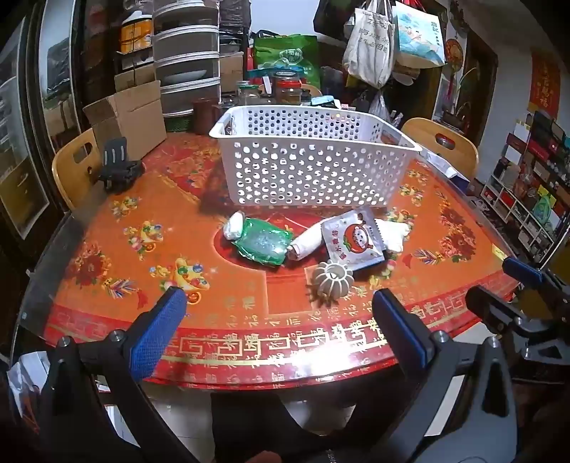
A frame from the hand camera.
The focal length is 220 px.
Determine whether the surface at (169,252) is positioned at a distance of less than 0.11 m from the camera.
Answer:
No.
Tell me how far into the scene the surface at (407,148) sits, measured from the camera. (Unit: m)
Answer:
0.255 m.
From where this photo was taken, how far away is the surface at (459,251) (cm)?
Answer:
28.0 cm.
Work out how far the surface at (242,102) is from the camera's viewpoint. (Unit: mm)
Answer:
593 mm.
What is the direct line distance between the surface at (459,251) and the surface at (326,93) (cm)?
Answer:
124.0 cm.
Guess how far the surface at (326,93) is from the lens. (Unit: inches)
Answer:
46.1 in.
